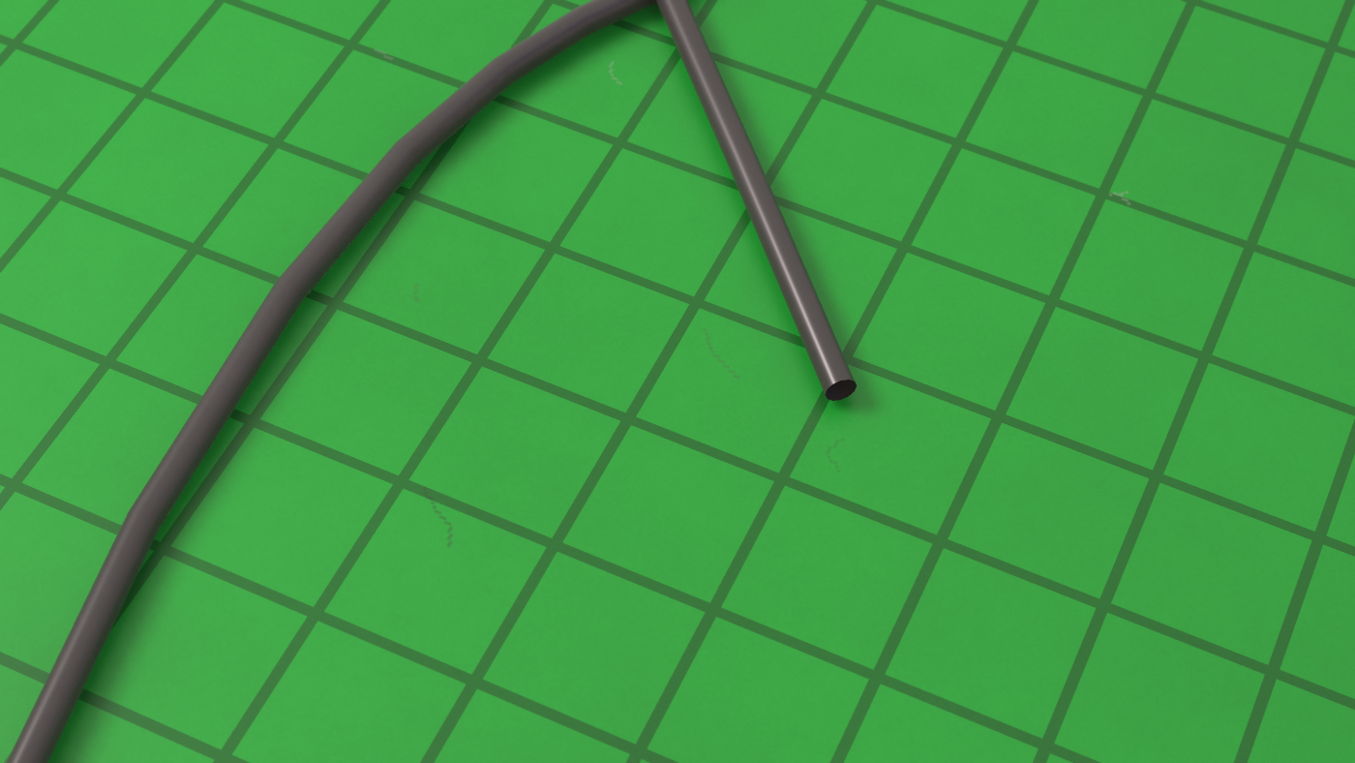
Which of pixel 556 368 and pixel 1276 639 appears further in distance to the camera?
pixel 556 368

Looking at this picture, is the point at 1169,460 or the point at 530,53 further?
the point at 530,53

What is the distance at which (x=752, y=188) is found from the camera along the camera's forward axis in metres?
0.41

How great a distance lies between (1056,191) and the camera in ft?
1.37

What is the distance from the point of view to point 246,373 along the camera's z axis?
1.248 feet

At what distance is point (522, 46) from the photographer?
16.73 inches

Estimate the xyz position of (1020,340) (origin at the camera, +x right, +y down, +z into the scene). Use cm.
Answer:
(5.7, -0.7, 39.6)

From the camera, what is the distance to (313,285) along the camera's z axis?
0.39 meters

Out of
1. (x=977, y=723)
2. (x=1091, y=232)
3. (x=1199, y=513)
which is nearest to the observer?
(x=977, y=723)

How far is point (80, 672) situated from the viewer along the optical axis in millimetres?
347

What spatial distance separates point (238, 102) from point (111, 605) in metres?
0.11

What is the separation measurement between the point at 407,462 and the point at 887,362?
8.0 cm

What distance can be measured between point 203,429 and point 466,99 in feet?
0.27

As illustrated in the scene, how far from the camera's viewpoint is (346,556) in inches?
14.39

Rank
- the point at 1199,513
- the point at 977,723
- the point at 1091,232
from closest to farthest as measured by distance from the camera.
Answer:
the point at 977,723, the point at 1199,513, the point at 1091,232

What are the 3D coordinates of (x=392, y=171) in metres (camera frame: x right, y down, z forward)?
(-0.048, -0.035, 0.406)

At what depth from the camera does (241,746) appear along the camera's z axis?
1.134ft

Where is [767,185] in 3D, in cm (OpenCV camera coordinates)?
(1.5, -3.3, 40.8)

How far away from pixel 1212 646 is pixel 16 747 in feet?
0.58

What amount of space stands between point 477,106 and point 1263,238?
5.41 inches

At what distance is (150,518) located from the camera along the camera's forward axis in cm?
36.3

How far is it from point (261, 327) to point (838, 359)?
9.3cm
